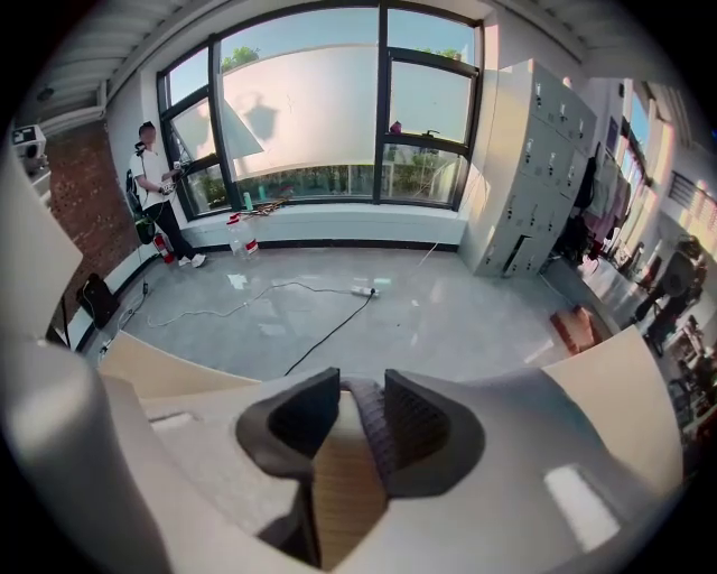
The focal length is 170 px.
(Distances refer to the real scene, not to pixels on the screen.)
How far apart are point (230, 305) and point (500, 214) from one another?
2.20 meters

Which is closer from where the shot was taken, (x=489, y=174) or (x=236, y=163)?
(x=489, y=174)

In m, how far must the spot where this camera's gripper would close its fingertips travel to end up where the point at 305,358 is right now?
0.89

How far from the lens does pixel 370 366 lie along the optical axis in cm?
84.8

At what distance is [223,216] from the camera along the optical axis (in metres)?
1.57

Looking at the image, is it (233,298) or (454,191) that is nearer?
(233,298)

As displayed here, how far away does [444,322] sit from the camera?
3.443ft

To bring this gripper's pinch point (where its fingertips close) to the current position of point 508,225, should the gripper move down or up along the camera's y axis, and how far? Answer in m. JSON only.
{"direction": "up", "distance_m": 0.550}

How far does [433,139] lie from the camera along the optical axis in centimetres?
121.5

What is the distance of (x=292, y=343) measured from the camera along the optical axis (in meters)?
0.93

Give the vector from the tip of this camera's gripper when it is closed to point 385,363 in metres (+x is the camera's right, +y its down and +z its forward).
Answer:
(0.143, 0.358, 0.750)

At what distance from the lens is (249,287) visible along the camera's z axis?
1.27 metres

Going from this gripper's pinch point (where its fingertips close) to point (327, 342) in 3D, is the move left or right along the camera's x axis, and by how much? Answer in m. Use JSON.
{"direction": "left", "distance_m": 0.186}

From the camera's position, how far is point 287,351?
2.914 feet

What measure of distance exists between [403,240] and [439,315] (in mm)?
913

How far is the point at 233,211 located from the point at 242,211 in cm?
15.0

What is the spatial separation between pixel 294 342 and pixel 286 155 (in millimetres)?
1759

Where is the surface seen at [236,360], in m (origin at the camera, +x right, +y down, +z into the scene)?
(-0.728, 0.428, 0.813)

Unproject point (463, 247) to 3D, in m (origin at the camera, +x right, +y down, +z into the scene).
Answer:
(1.071, -0.423, 1.577)

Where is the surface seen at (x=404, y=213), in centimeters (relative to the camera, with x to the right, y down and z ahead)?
(42.2, -70.7, 150.2)

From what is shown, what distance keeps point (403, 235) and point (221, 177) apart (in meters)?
2.27

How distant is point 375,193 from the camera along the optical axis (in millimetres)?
1576

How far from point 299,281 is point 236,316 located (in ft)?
1.80

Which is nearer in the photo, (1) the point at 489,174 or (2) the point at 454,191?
(1) the point at 489,174

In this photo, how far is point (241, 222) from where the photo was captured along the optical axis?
123.2cm
